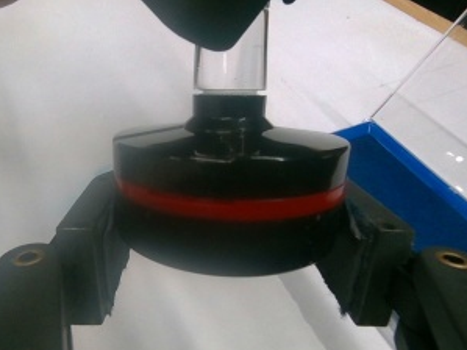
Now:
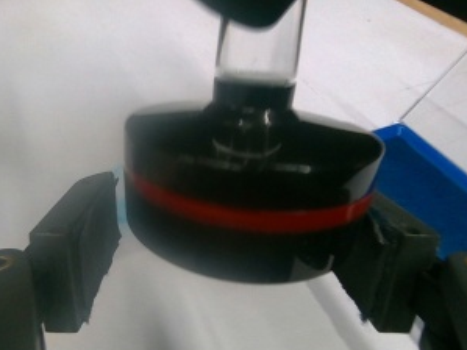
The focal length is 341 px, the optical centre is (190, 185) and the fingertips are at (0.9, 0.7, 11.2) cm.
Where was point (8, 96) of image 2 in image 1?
[1, 98]
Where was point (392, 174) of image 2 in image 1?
[363, 169]
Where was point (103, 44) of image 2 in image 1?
[96, 48]
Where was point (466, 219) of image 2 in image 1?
[425, 211]
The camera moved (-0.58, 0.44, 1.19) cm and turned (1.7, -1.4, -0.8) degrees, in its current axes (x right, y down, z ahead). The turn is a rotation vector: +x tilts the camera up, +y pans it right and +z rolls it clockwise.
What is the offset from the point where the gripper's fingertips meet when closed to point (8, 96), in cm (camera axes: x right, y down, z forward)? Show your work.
Match in image 1: (1, 98)
Lens distortion: small
Without the rotation = (1, 98) rotated by (-1.7, 1.4, 0.8) degrees = (14, 107)
Shift in y = 107 - 96 = 11 px
Pixels from centre = 107 - 185 = -78 px
Depth = (focal length * move down - pixels from centre * move ahead) / shift = (341 * 0.44 - (-78) * 1.19) / 11 = (150.04 - (-92.82)) / 11 = 242.86 / 11 = 22.1 cm
Right of the camera: about -11.9 cm
Down from the camera: about -5.9 cm
From the fingertips = (right, down, depth) - fingertips = (-11.9, -5.9, 22.1) - (0.9, 0.7, 11.2) = (-12.8, -6.6, 10.9) cm
Would closing now pinch that exact spot? no
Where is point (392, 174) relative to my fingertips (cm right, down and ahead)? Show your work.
Match in image 1: (363, 169)
Lens distortion: small, but the point shifts too little to triangulate reliably
Estimated depth: about 18.9 cm
Right of the camera = (x - centre x) * depth / focal length = (392 - 190) * 18.9 / 341 = 11.2 cm
Down from the camera = (y - centre y) * depth / focal length = (174 - 185) * 18.9 / 341 = -0.6 cm
From the fingertips = (right, down, depth) - fingertips = (11.2, -0.6, 18.9) - (0.9, 0.7, 11.2) = (10.3, -1.3, 7.7) cm
Would closing now pinch that exact spot? no
